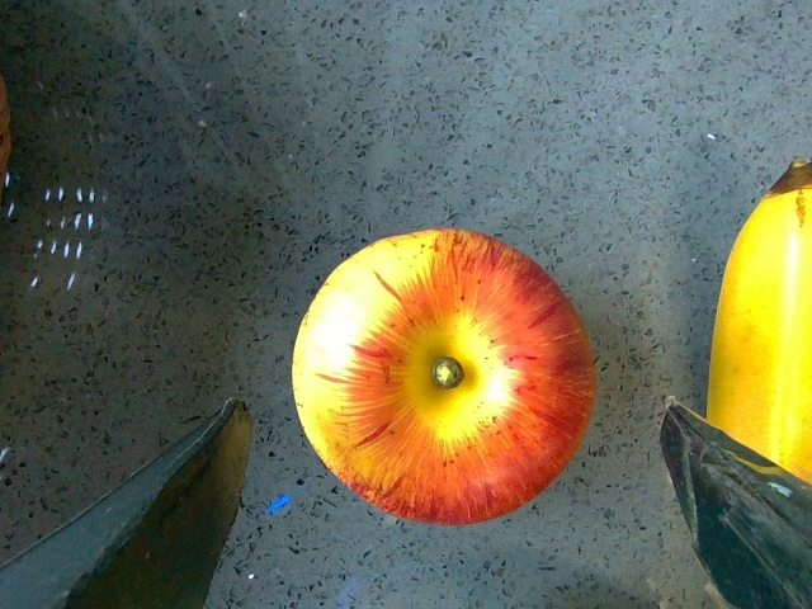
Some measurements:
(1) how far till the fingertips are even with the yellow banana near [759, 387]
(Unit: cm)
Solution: about 4.2 cm
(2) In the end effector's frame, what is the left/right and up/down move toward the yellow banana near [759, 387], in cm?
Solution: 9.8 cm right and 2.6 cm down
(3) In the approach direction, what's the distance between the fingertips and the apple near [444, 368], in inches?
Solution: about 0.4 in
